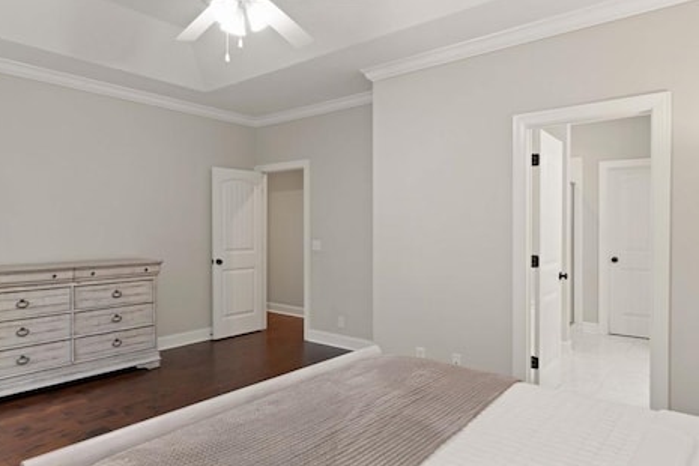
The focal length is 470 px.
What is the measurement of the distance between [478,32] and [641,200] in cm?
370

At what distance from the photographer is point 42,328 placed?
348 centimetres

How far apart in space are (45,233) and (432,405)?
3.75m

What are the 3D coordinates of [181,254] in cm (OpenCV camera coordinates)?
(-190, 25, 512)

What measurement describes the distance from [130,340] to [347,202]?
2592 millimetres

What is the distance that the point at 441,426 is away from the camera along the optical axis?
5.49 ft

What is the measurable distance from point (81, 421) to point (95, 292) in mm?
1179

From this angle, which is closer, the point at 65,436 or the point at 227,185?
the point at 65,436

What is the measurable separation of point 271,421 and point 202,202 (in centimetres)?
415

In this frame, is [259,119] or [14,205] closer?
[14,205]

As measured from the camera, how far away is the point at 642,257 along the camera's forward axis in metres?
5.97

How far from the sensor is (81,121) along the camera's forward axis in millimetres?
4242

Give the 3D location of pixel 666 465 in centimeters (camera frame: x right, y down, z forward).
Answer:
(92, 69, 147)

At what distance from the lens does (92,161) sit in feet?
14.1

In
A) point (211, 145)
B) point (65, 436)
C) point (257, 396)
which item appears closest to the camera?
point (257, 396)

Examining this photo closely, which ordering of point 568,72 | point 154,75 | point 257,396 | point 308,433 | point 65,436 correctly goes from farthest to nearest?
point 154,75
point 568,72
point 65,436
point 257,396
point 308,433

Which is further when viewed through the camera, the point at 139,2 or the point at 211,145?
the point at 211,145

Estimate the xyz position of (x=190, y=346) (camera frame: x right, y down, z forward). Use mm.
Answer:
(-1769, 1257, 5027)

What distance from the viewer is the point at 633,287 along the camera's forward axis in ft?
19.7

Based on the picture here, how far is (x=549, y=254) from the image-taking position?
3.80m

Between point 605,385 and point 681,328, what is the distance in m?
1.33

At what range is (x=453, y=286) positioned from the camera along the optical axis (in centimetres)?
377

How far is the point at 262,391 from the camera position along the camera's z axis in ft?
6.36
